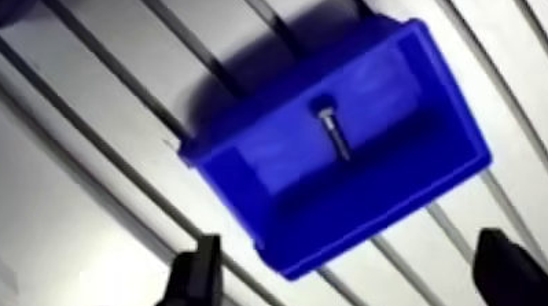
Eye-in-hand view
Estimate the true distance between the blue plastic bin near <256, 181> and the surface at <355, 77>.
A: 3.7 centimetres
B: 6.1 centimetres
C: 10.2 centimetres
C

Estimate depth: the surface at <250, 280>.
A: 16.2 centimetres
B: 26.2 centimetres
C: 42.2 centimetres
C

Say the depth of the blue plastic bin near <256, 181>.
A: 37.7 centimetres
B: 10.0 centimetres
C: 5.1 centimetres
D: 19.4 centimetres
A

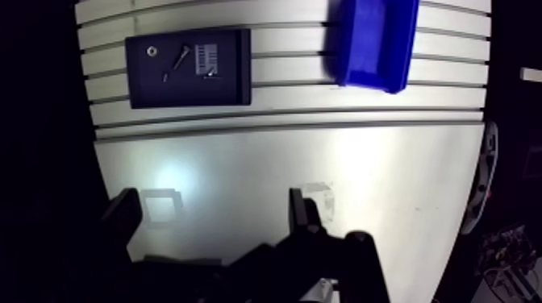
Estimate the true distance between the short thin screw near <165, 76> and the surface at <520, 188>.
A: 244.1 centimetres
B: 133.3 centimetres
C: 72.8 centimetres
A

Estimate depth: the short thin screw near <165, 76>.
A: 79.0 centimetres
B: 49.0 centimetres
B

Say the depth of the surface at <110, 37>.
A: 179.8 centimetres
B: 46.6 centimetres
C: 353.1 centimetres
D: 91.5 centimetres
B

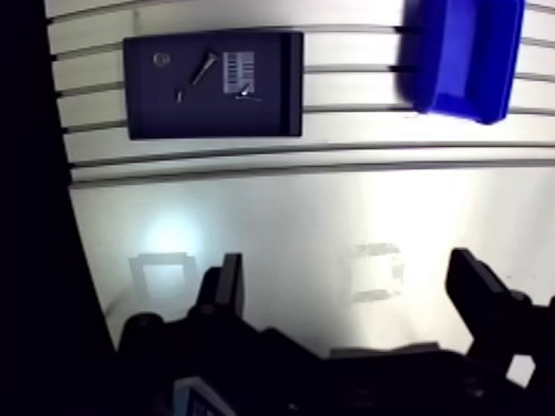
Estimate the true distance between the blue bin near <463, 51> and the surface at <193, 72>.
A: 59.4 centimetres
B: 34.2 centimetres
B

Estimate depth: the blue bin near <463, 51>.
A: 48.2 centimetres
B: 23.6 centimetres
A

Say the depth of the smooth plate near <337, 210>.
A: 55.9 centimetres
B: 101.0 centimetres
A

